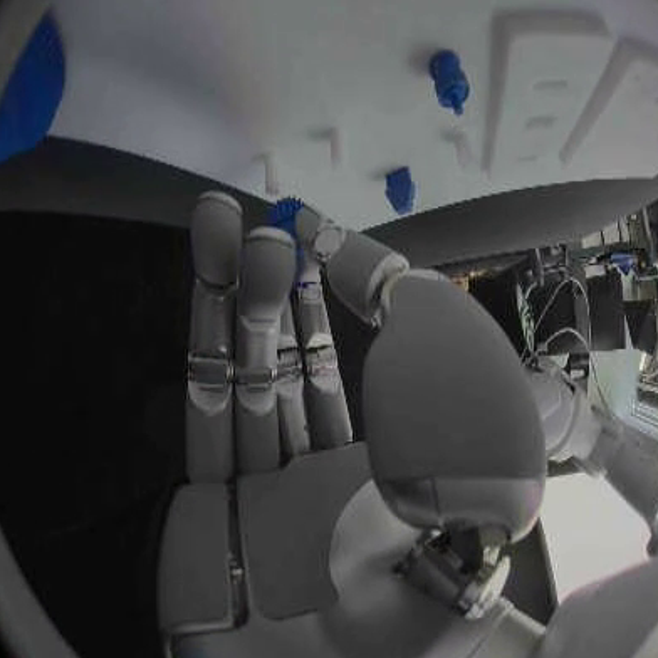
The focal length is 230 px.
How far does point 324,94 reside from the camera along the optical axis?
0.078m

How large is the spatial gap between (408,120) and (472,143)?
0.169ft

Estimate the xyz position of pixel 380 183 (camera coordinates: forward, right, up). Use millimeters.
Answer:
(158, 39, 91)

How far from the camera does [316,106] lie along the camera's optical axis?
8.4 centimetres

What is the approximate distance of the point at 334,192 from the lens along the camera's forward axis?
0.166 m

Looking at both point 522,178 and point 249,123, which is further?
point 522,178

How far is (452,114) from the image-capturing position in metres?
0.085

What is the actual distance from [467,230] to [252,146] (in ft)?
1.073

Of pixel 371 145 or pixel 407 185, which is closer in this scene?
pixel 371 145

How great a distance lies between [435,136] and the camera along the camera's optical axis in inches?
4.09

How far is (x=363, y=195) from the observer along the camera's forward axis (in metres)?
0.175

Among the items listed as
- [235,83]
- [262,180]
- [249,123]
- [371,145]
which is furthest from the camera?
[262,180]

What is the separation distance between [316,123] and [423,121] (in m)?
0.057

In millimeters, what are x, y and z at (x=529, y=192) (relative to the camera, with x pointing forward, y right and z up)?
(159, 208, 114)

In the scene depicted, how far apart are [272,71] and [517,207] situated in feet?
0.958

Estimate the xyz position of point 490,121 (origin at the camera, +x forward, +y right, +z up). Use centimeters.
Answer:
(8.4, 8.9, 9.3)

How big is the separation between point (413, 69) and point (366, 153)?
0.059 m

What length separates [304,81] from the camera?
70mm

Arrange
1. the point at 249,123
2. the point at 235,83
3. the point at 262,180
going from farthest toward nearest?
1. the point at 262,180
2. the point at 249,123
3. the point at 235,83

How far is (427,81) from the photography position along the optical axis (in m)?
0.068

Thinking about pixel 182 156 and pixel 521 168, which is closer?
pixel 182 156

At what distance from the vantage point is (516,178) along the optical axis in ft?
0.444

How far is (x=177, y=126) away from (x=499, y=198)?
28.2cm
